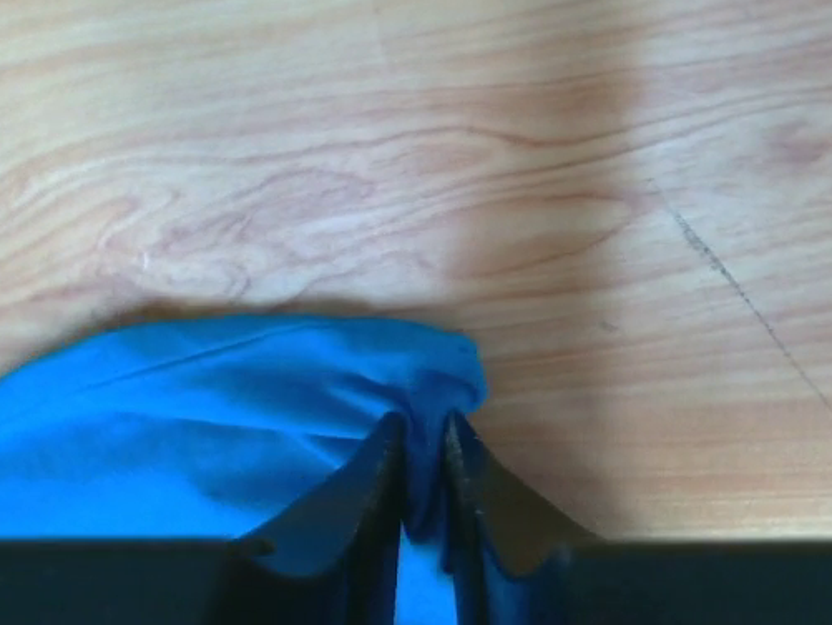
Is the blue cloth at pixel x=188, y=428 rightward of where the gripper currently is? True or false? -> false
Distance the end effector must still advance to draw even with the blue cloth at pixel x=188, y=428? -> around 8 millimetres
